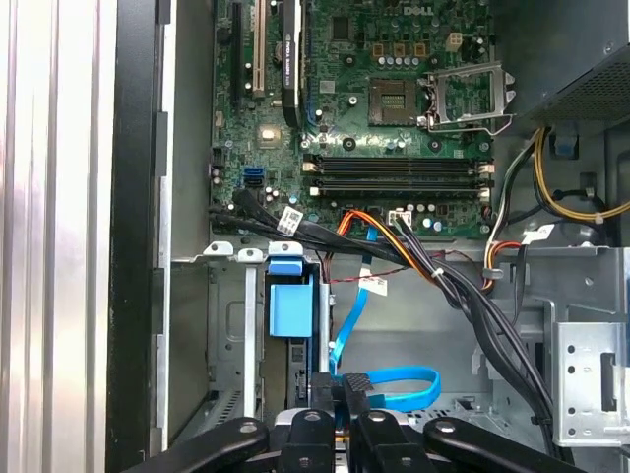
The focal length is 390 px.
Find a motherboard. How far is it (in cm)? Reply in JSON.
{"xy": [331, 103], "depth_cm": 34.3}
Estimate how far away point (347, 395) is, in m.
0.141
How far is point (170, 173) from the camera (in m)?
0.190
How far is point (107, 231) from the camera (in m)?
0.361
